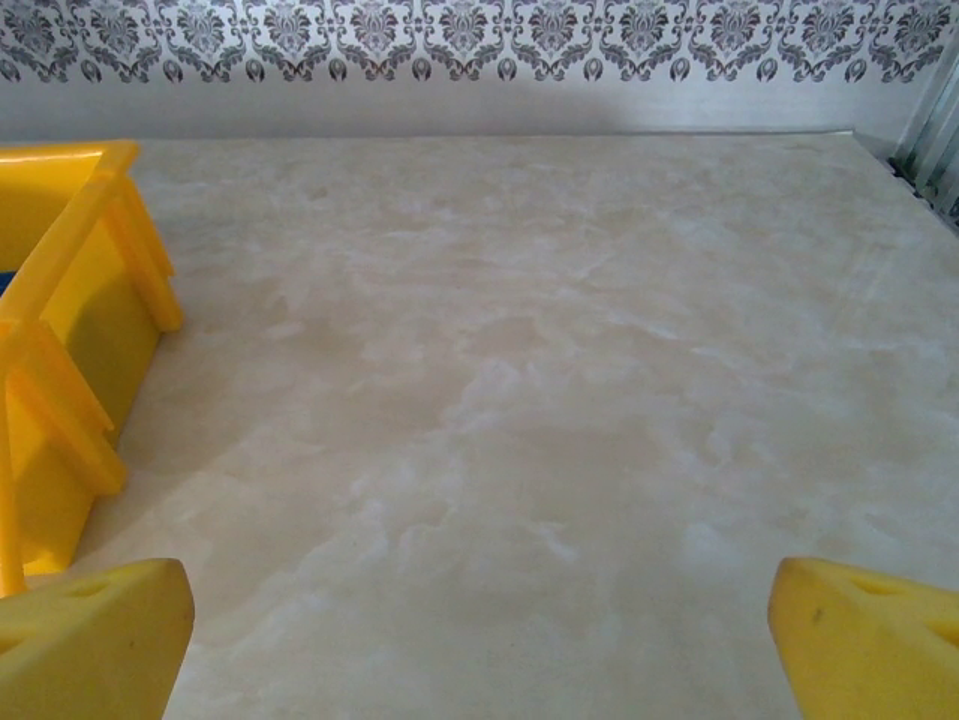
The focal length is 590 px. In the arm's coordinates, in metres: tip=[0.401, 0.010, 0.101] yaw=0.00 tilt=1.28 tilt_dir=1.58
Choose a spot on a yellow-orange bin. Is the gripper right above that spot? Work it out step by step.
Yellow-orange bin: pixel (87, 303)
Where the gripper would land: below the image
Gap right in the image ~ -0.139 m
Gap up in the image ~ 0.123 m
Image right, in the arm's axes = (cos(yaw), sin(yaw)) = (cos(0.00), sin(0.00)) = (1.000, 0.000)
Image up, in the arm's axes = (-sin(yaw), cos(yaw)) = (0.000, 1.000)
Move = gap right * image right + gap up * image up = -0.139 * (1.000, 0.000) + 0.123 * (0.000, 1.000) = (-0.139, 0.123) m
Goal = tip + move = (0.401, 0.010) + (-0.139, 0.123) = (0.262, 0.133) m
Distance to move = sqrt((-0.139)**2 + 0.123**2) = 0.186 m
Lined up (within 0.02 m)? 0.186 >= 0.02, so no
